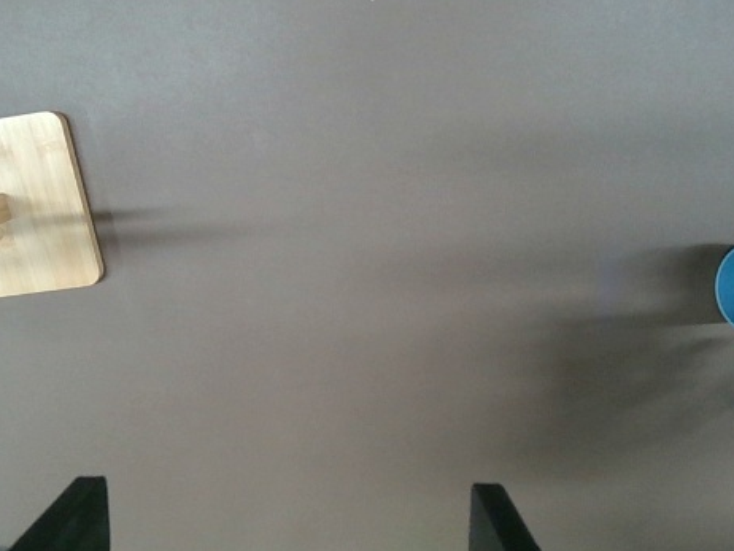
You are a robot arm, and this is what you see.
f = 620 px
Where along the depth axis is the spot at column 10, row 96, counting from the camera?

about 52.2 centimeters

What is the depth value of the spot at column 626, row 156?

about 56.3 centimeters

Does the gap between the lens and the spot at column 134, row 97 exceed 30 centimeters? (yes/no)

yes

From this vantage point, how far off is the spot at column 270, row 116?

about 53.8 centimeters

Tell me the distance from the viewpoint to the spot at column 653, row 188.

about 57.2 centimeters

The spot at column 10, row 96 is how far from the spot at column 615, row 64?

about 52.6 centimeters

Which is at less depth: the spot at column 531, row 464 or the spot at column 615, row 64?

the spot at column 615, row 64

